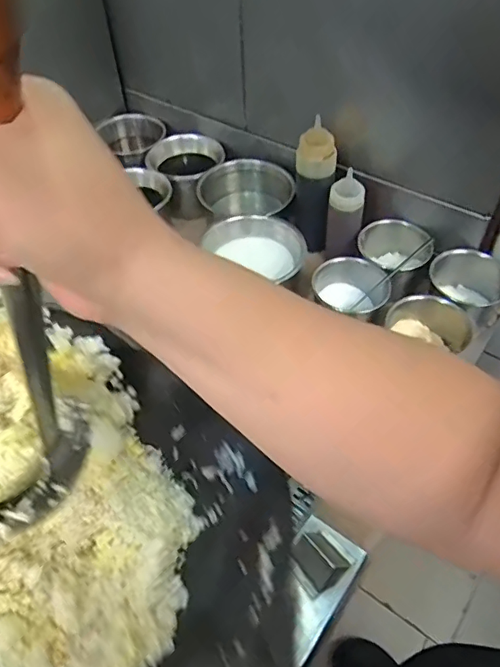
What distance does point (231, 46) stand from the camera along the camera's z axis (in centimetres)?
91.9

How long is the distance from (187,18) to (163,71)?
0.13m

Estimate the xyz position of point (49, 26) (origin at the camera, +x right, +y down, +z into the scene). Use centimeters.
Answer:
(-41.0, -62.7, 107.0)

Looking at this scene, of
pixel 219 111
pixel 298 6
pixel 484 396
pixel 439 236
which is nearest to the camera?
pixel 484 396

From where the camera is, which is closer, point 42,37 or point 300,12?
point 300,12

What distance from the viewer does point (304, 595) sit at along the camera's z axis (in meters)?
0.61

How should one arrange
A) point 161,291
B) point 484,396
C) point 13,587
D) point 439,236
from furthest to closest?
1. point 439,236
2. point 13,587
3. point 484,396
4. point 161,291

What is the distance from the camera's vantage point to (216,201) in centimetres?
99.5

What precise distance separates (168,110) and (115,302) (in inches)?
38.54

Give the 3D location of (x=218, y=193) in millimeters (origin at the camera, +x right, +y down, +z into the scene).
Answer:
(-59, -263, 988)

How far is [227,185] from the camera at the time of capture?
3.209 feet

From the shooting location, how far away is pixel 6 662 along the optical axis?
0.49m

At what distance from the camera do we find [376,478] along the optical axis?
278 millimetres

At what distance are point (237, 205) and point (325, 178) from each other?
21.5 cm

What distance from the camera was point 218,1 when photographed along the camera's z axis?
2.890ft

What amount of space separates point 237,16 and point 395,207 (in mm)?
415

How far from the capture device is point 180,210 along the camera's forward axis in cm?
105.5

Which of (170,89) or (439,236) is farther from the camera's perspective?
(170,89)

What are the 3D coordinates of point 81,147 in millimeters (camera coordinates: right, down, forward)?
(-70, -77, 217)

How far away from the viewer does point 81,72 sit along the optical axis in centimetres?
112.5

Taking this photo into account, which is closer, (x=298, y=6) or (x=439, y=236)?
(x=298, y=6)

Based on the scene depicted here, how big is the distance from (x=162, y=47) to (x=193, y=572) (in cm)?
93.1

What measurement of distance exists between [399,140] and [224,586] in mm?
846
